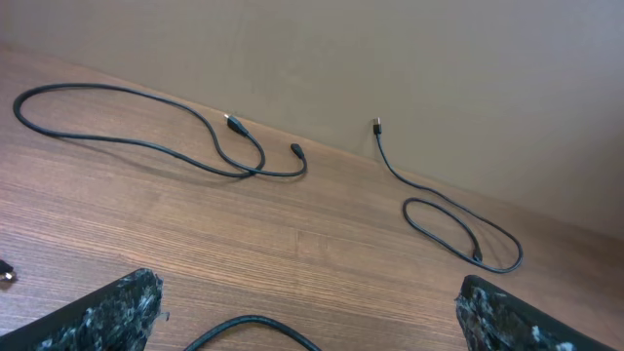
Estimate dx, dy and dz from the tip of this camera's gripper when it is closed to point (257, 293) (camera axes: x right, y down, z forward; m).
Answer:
(-0.049, 0.075, 0.196)

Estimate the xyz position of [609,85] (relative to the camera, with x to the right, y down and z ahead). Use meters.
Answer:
(0.576, -0.176, 0.606)

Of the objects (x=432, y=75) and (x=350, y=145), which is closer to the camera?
(x=432, y=75)

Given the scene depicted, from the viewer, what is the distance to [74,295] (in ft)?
0.76

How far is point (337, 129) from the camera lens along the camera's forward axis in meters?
0.63

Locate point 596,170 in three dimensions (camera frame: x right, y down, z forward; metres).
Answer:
(0.644, -0.014, 0.709)

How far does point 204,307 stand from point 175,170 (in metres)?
0.20

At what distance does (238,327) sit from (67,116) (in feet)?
1.18

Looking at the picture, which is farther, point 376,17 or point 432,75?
point 432,75

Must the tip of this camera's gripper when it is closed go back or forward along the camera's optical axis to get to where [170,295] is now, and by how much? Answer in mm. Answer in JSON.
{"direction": "forward", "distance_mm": 163}

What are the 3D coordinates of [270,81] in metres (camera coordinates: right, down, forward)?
(-0.076, -0.173, 0.574)

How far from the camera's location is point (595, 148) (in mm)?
680

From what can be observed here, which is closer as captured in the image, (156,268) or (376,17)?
(156,268)

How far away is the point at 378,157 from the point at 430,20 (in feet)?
0.88

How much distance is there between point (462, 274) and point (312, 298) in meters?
0.24

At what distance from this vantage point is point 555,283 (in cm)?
51.2

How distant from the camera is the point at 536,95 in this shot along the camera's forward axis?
61.0 centimetres

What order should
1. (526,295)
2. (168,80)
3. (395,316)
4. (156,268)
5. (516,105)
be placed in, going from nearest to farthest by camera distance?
1. (156,268)
2. (395,316)
3. (526,295)
4. (168,80)
5. (516,105)

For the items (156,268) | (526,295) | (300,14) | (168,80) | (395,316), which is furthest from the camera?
(168,80)

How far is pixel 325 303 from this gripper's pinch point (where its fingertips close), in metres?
0.23

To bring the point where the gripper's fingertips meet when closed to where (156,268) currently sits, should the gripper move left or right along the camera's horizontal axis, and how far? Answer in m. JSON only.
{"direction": "left", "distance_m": 0.135}

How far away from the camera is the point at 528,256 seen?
1.815 feet

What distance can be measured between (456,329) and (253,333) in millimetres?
229

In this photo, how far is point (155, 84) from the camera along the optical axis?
565mm

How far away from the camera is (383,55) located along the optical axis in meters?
0.56

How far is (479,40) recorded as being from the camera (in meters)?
0.55

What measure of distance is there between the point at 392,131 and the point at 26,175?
557mm
